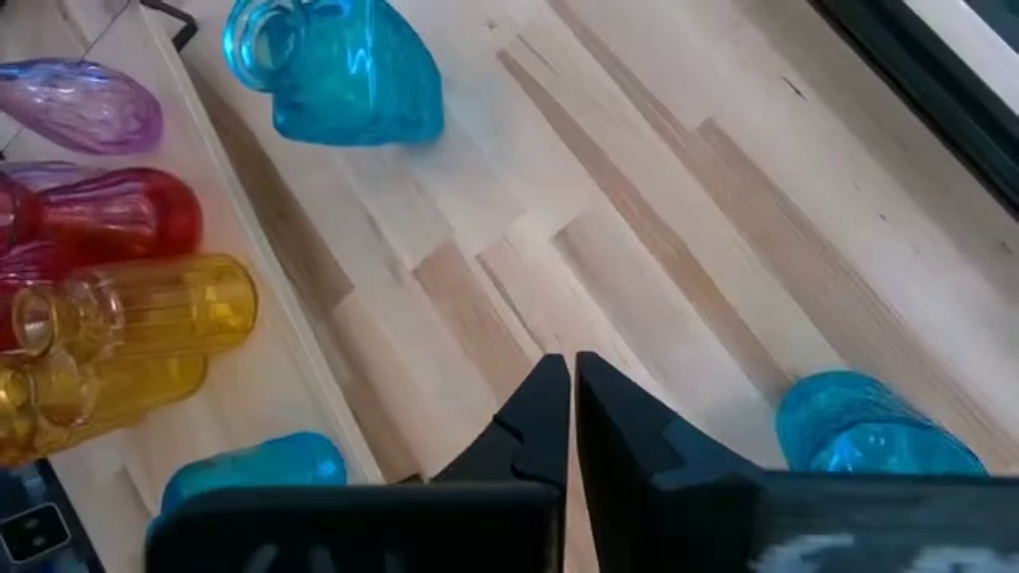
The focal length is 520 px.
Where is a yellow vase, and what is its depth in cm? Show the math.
Position in the image: (171, 307)
Opposite edges: (130, 262), (138, 357)
Apparent size = √((138 − 130)² + (357 − 262)²) = 95 px
Real size ≈ 5.3 cm
Depth = focal length × real size ÷ apparent size = 520 × 5.3 ÷ 95 = 29.0 cm
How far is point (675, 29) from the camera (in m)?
0.288
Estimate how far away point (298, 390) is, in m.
0.340
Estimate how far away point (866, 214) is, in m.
0.263
